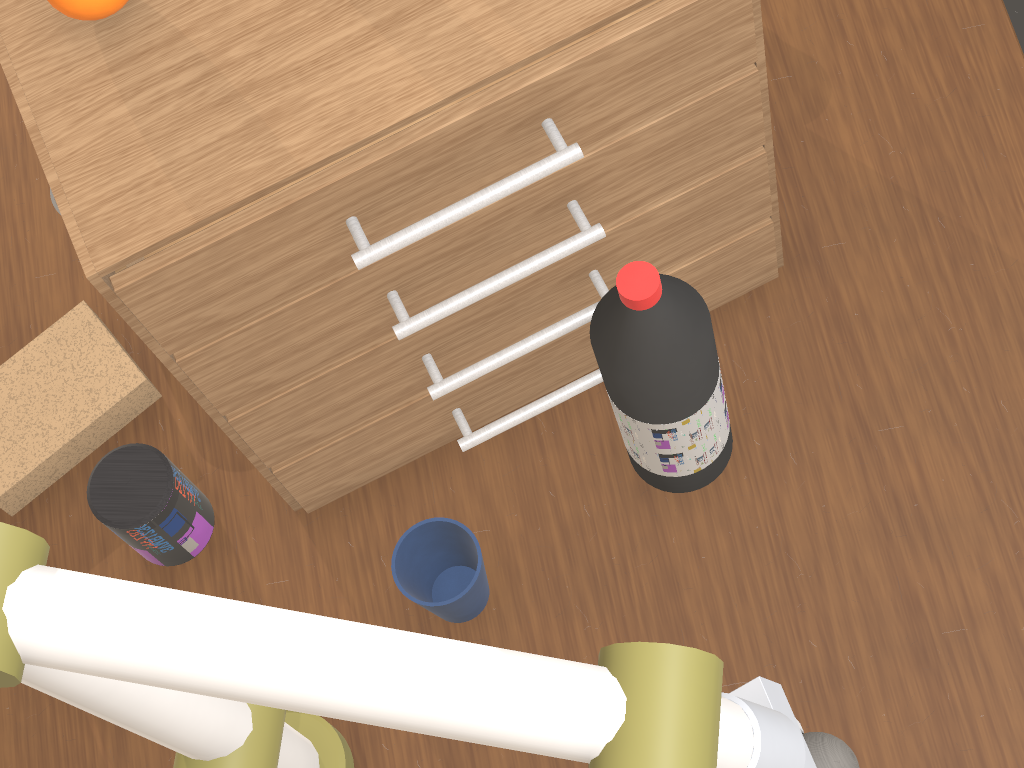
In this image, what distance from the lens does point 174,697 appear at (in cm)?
116.7

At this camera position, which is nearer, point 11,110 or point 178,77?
point 178,77

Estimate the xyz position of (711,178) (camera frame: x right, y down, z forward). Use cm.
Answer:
(14.9, -15.4, 134.1)

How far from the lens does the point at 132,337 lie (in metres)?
1.636

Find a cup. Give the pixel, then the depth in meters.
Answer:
(442, 569), 1.488 meters

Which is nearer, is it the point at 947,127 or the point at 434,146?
the point at 434,146

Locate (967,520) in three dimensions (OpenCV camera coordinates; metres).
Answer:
(0.364, 0.109, 1.433)

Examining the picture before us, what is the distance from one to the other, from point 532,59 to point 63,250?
2.312 ft

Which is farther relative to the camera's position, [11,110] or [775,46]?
[11,110]

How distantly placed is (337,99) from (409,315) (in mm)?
219

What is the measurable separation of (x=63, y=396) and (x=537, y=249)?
0.500m

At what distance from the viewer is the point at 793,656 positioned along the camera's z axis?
1.415m

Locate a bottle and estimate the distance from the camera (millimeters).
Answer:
(663, 378), 1270 millimeters

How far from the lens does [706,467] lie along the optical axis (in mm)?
1448

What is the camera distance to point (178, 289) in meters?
1.160

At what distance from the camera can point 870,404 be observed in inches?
58.46

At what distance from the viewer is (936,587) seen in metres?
1.416

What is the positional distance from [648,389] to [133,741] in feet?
1.782

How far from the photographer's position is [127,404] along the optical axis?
1579mm
